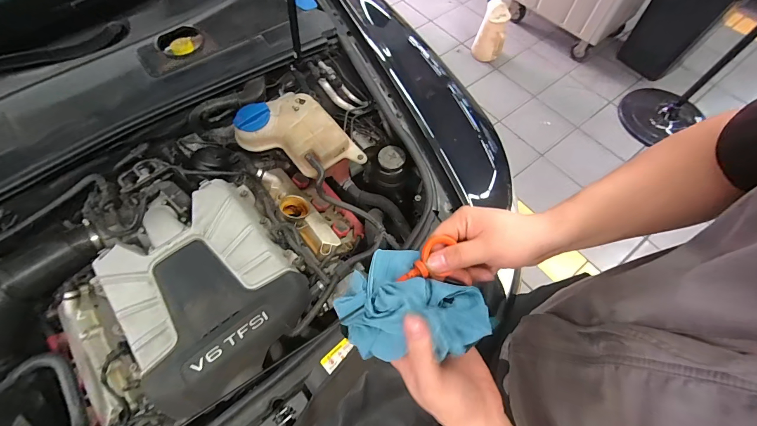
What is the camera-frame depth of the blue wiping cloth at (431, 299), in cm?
30.1
